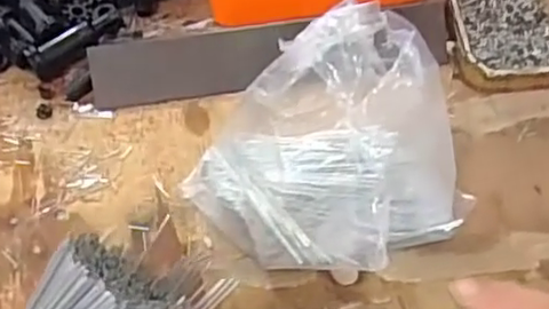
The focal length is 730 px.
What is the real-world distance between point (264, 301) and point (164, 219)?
0.07 metres

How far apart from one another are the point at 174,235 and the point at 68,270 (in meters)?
0.19

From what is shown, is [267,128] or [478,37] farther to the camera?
[478,37]

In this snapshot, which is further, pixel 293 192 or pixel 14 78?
pixel 14 78

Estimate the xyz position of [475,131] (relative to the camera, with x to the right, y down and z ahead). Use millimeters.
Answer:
(115, -13, 425)

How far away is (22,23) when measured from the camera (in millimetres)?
482

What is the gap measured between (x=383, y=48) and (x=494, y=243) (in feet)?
0.39

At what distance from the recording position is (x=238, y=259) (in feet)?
1.28

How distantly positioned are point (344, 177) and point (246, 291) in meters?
0.08

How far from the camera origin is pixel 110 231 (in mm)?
406

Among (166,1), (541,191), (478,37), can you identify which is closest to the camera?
(541,191)

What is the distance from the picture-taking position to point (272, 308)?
0.38 m

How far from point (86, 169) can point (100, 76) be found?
6.0cm

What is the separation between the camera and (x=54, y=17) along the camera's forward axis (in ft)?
1.53

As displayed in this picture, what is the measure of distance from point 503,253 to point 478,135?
73mm

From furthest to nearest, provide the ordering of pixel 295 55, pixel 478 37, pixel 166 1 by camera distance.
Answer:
pixel 166 1 > pixel 478 37 > pixel 295 55

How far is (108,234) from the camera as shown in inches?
15.92

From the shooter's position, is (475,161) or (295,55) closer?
(295,55)

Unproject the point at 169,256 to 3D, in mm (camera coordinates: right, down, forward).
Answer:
(-57, 56, 396)

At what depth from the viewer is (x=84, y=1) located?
19.09 inches

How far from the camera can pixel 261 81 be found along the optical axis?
15.08 inches

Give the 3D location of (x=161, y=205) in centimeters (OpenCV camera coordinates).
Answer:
(-6.4, 2.9, 41.2)

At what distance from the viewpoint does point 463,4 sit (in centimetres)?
45.8
